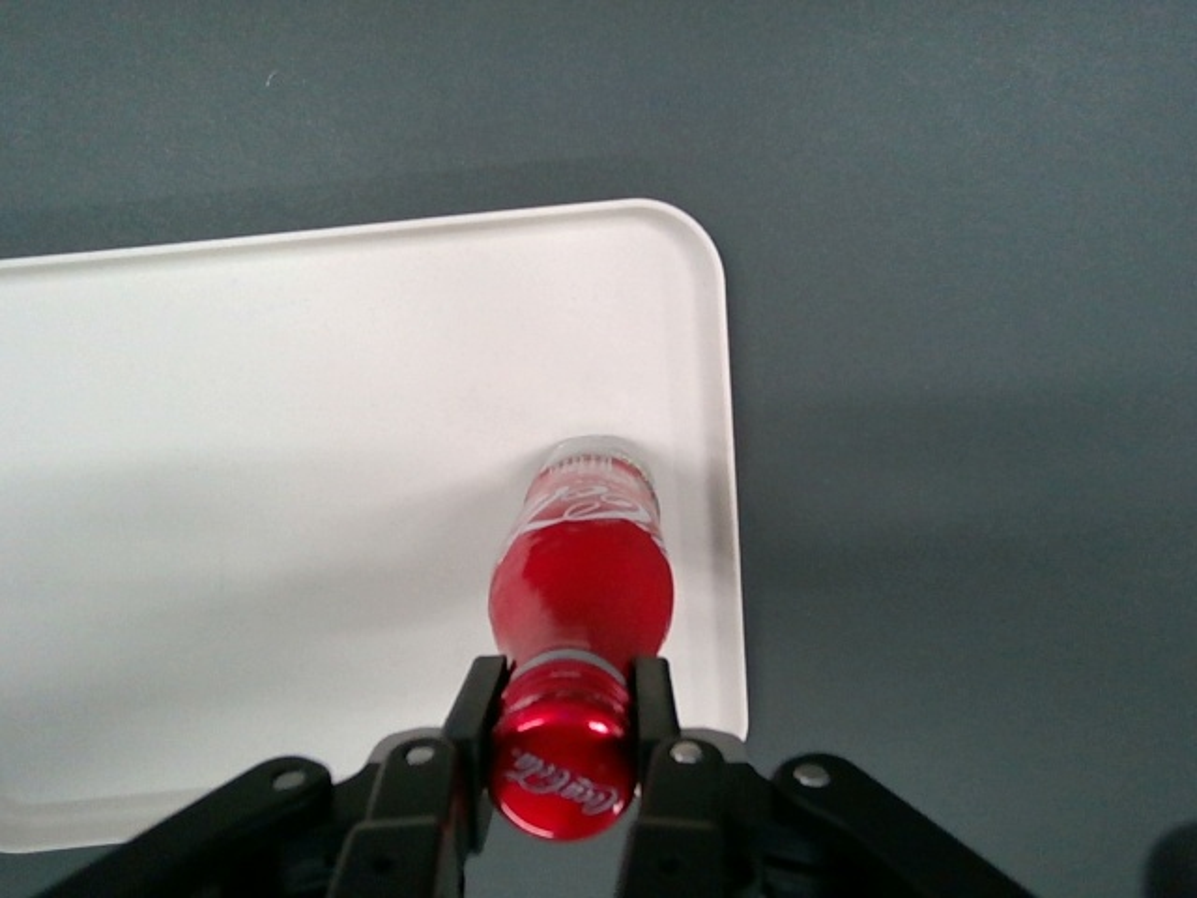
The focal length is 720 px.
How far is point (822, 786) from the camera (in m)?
0.098
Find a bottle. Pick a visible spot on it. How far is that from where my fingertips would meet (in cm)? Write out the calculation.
Where the fingertips would meet: at (561, 697), depth ≈ 15.5 cm
Bottle: at (584, 579), depth ≈ 17.4 cm
Ahead = object depth − fingertip depth = 17.4 − 15.5 = 1.9 cm
Right of the fingertips ≈ 0.4 cm
Down from the fingertips ≈ -2.2 cm
Straight-line distance = √(ahead² + right² + down²) = √(1.9² + 0.4² + (-2.2)²) = 2.9 cm
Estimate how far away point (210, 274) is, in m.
0.290
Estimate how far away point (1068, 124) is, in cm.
28.9
